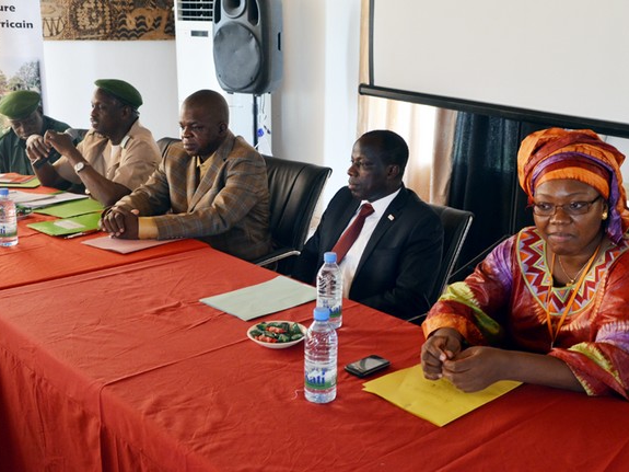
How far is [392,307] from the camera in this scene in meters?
2.22

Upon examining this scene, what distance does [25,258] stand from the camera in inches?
92.2

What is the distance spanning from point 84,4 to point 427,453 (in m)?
4.69

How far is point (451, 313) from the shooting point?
165 cm

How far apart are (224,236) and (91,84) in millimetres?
3022

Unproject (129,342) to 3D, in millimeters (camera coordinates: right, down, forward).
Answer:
(-429, 246, 1669)

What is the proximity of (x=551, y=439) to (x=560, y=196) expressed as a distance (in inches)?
20.9

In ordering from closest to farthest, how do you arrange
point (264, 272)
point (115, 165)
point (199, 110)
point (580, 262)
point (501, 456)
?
point (501, 456), point (580, 262), point (264, 272), point (199, 110), point (115, 165)

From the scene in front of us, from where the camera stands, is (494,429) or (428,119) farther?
(428,119)

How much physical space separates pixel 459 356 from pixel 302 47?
400 centimetres

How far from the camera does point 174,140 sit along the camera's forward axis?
3414mm

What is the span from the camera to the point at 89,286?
6.81 ft

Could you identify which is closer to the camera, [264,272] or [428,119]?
[264,272]

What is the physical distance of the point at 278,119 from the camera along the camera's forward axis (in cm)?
534

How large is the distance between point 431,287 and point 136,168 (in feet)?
5.16

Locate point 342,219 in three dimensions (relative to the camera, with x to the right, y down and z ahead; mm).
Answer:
(100, -57, 2500)

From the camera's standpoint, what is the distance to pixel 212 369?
152cm

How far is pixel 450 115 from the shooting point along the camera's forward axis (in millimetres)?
4151

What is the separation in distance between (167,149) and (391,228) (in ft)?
3.80

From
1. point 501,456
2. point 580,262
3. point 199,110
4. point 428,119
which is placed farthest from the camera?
point 428,119

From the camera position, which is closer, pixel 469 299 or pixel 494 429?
pixel 494 429

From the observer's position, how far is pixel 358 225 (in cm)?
241

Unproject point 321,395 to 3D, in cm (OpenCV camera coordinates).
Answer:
(1, 31, 137)
